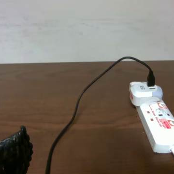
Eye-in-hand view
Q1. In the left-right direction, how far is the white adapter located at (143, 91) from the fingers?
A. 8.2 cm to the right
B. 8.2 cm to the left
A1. A.

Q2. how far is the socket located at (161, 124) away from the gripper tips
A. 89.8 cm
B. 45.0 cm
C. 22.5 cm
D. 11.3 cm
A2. C.

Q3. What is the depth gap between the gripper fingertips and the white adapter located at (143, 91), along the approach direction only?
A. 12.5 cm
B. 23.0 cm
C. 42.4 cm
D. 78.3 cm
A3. B.

